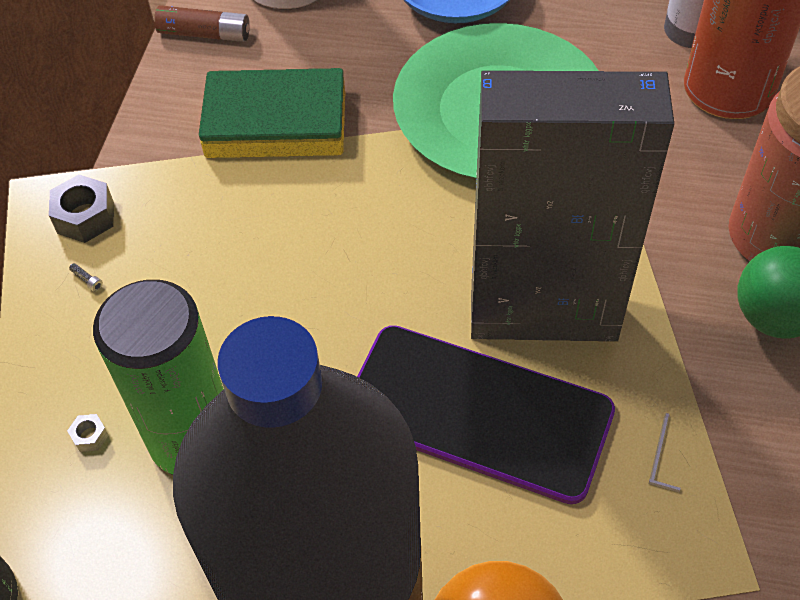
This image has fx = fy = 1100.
How far from the camera would you say the box near 564,199 is, in meters?
about 0.577 meters

What's the distance from my viewpoint to the hex key near 658,456, in meters?
about 0.644 meters

How far is the bottle near 299,478 from me, looking through this camera, in meters?
about 0.349 meters

Please compute the straight-line distance between the hex key near 658,456 and the bolt near 86,277. Measure in meters.
about 0.380 meters

what is distance of the bolt near 86,277 to the camera
Measure in meters.
about 0.723 meters

Which is closer: the point at 314,402, the point at 562,27?
the point at 314,402

Estimate the distance that separates the bottle near 299,478 and the box near 564,199. Measure in meters.
about 0.279 meters

closer to camera: the point at 169,192 or the point at 516,305?
the point at 516,305

